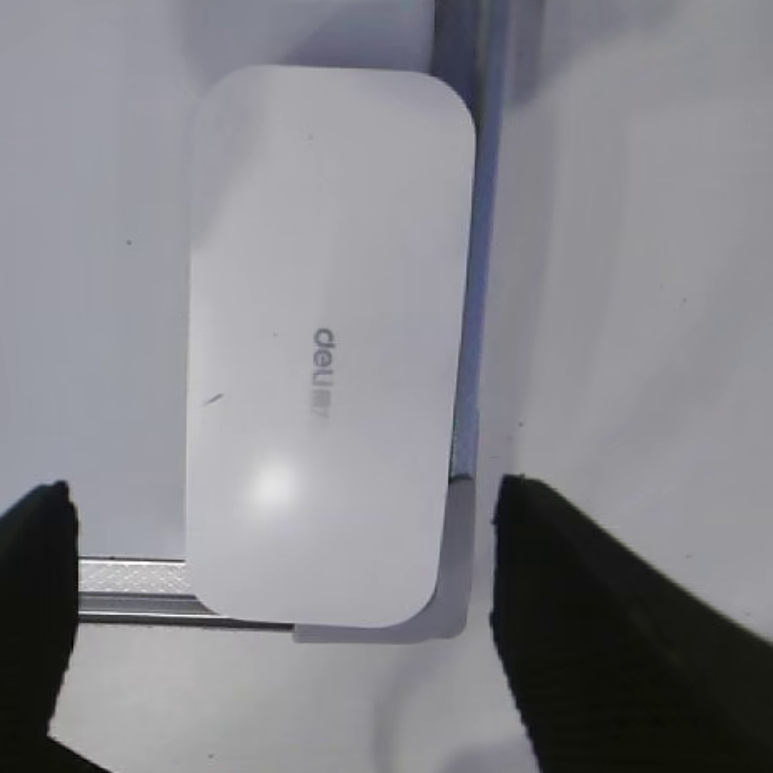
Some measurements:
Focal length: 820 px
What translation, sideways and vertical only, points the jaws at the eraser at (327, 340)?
Right by 1.1 centimetres, then up by 0.3 centimetres
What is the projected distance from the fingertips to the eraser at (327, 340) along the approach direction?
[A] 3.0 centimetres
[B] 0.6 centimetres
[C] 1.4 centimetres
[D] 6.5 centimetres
D
